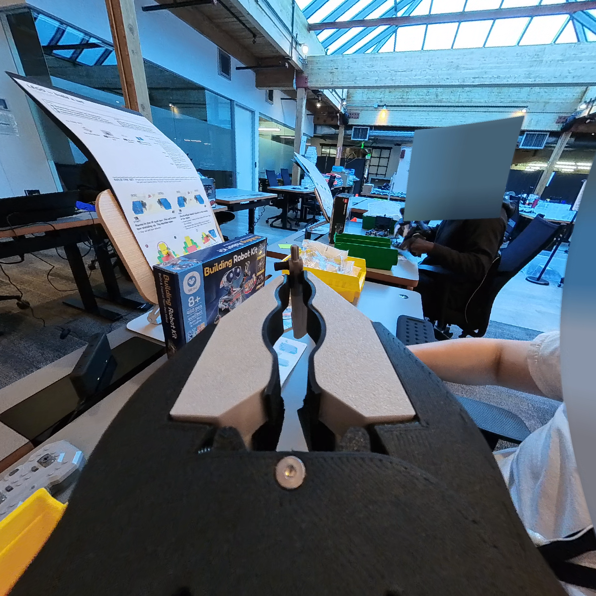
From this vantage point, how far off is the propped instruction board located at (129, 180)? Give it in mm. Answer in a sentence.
The camera is separated from the propped instruction board located at (129, 180) by 488 mm.
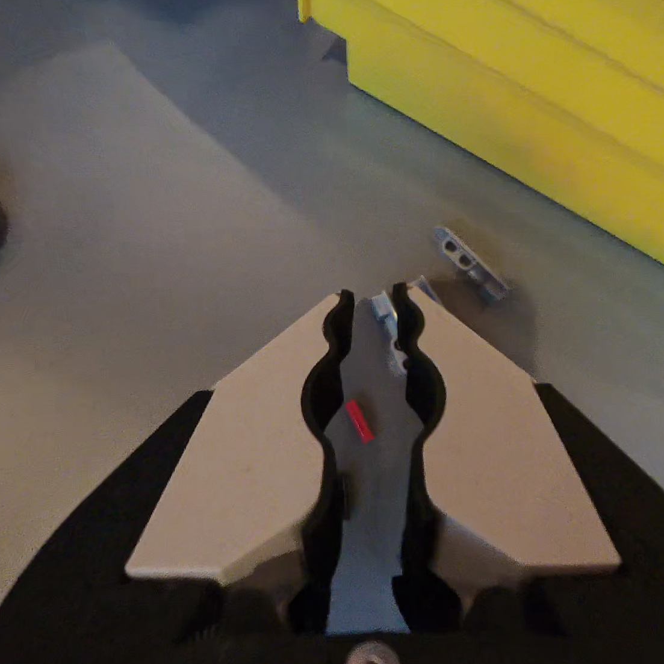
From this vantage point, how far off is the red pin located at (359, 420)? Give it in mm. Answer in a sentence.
The camera is separated from the red pin located at (359, 420) by 176 mm.
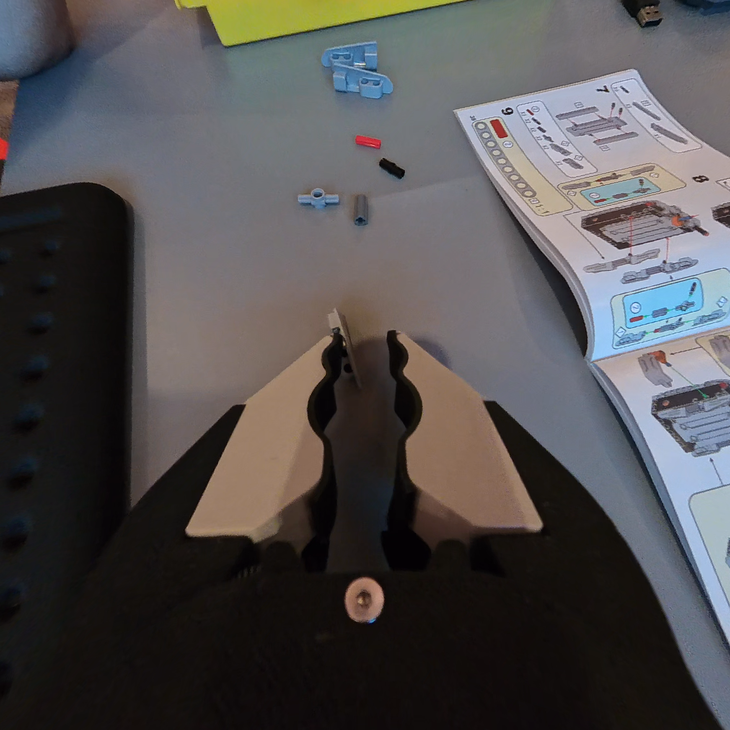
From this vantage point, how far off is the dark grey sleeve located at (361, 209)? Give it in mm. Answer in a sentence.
The camera is separated from the dark grey sleeve located at (361, 209) by 186 mm.
